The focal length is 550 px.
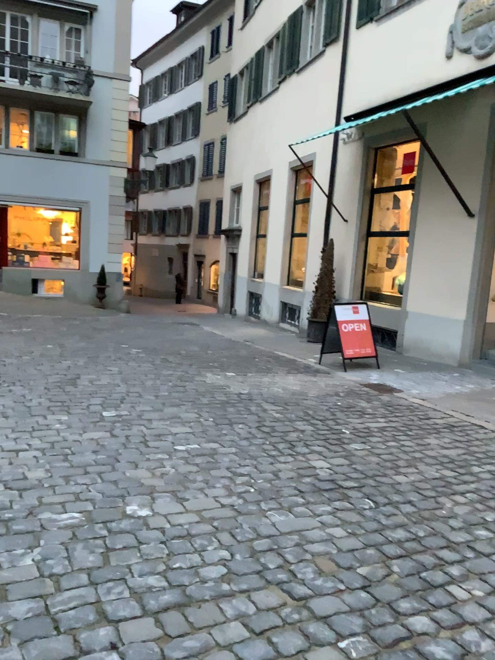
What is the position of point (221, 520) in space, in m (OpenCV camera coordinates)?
(-0.13, 1.00, 2.76)

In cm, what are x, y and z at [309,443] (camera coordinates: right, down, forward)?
(48, 93, 418)

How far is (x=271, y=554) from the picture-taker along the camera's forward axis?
2477 mm

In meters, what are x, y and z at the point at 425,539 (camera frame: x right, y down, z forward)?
(0.91, 1.09, 2.76)

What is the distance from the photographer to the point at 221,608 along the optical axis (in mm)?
2047

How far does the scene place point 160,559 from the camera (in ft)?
7.68

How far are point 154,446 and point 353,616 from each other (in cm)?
201

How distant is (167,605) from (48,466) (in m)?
1.49

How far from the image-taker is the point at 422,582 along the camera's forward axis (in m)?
2.35

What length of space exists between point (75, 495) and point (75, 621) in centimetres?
103

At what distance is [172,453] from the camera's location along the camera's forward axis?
3.68m

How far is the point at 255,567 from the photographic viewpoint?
2.36 metres

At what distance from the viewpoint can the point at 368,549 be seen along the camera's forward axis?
2596 mm

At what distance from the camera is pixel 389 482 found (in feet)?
11.5

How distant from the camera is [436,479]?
3.64 metres
